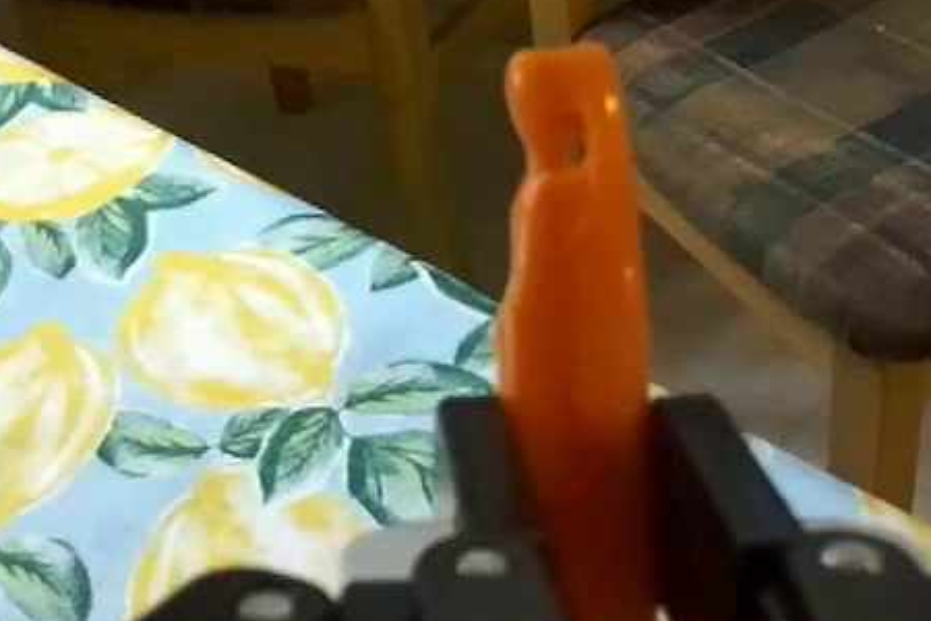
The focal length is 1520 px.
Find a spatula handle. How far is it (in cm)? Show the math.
Position in the image: (576, 386)
Endpoints: (501, 400), (650, 392)
Span in the image = √((650 − 501)² + (400 − 392)²) = 149 px
Actual span ≈ 1.6 cm
Depth = focal length × actual span ÷ span in the image = 1520 × 1.6 ÷ 149 = 16.3 cm
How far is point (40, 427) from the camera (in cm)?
46.1
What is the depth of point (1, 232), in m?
0.539
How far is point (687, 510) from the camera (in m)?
0.150
